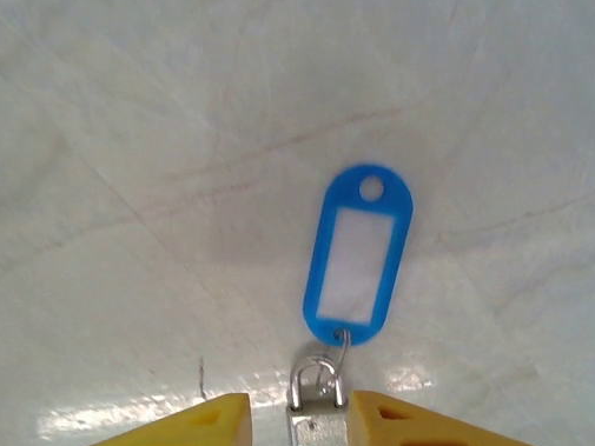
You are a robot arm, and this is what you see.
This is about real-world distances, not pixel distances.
| d(the point at x=156, y=34, the point at x=394, y=192) | 6.7 cm. |
| d(the point at x=516, y=90, the point at x=18, y=294) | 13.7 cm. |
| distance from camera to the point at x=84, y=35 | 10.7 cm. |
| Euclidean distance the point at x=84, y=35 to the point at x=517, y=275 | 12.2 cm. |
